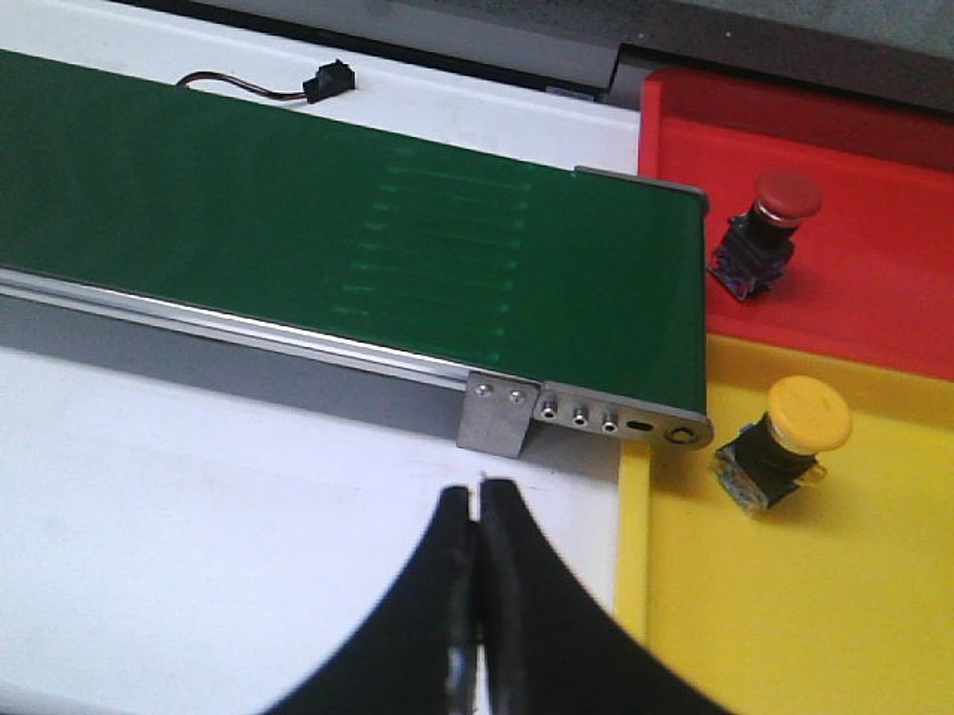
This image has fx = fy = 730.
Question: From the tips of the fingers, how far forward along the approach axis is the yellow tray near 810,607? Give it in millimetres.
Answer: ~189 millimetres.

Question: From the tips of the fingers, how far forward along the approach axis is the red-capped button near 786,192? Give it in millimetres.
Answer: ~320 millimetres.

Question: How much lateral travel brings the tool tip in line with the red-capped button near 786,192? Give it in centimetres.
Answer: Right: 17.1 centimetres.

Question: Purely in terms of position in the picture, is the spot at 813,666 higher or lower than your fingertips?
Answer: Lower.

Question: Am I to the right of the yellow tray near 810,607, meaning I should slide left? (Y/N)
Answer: N.

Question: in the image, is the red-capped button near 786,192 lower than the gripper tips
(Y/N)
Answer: N.

